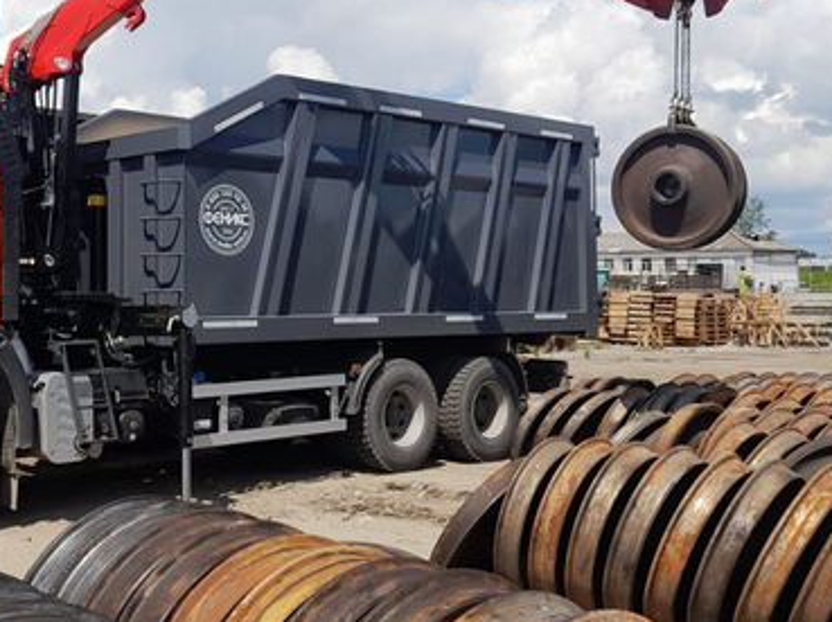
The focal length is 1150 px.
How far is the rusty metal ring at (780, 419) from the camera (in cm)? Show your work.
Edges: (752, 421), (807, 427)
Physical size: about 37.1 cm
Size in the image = sqrt((807 - 752)^2 + (427 - 421)^2) = 55 px
Depth = focal length * physical size / size in the image = 1150 * 37.1 / 55 = 775.7 cm
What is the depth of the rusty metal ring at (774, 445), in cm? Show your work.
Edges: (751, 465), (798, 431)
Physical size: about 32.1 cm
Size in the image = sqrt((798 - 751)^2 + (465 - 431)^2) = 58 px
Depth = focal length * physical size / size in the image = 1150 * 32.1 / 58 = 636.5 cm
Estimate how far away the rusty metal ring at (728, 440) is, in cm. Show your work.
Edges: (704, 439), (763, 438)
Physical size: about 34.6 cm
Size in the image = sqrt((763 - 704)^2 + (439 - 438)^2) = 59 px
Depth = focal length * physical size / size in the image = 1150 * 34.6 / 59 = 674.4 cm
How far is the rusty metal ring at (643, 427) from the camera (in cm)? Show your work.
Edges: (615, 443), (659, 411)
Physical size: about 34.6 cm
Size in the image = sqrt((659 - 615)^2 + (443 - 411)^2) = 54 px
Depth = focal length * physical size / size in the image = 1150 * 34.6 / 54 = 736.9 cm
